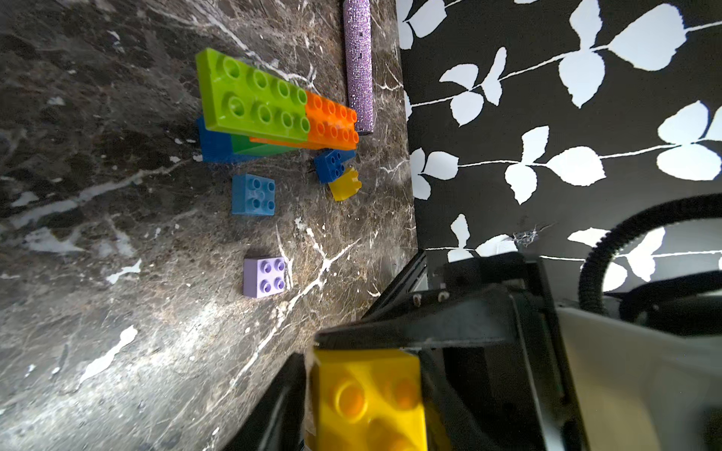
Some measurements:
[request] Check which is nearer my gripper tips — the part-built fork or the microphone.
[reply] The part-built fork.
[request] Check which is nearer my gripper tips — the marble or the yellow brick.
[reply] The yellow brick.
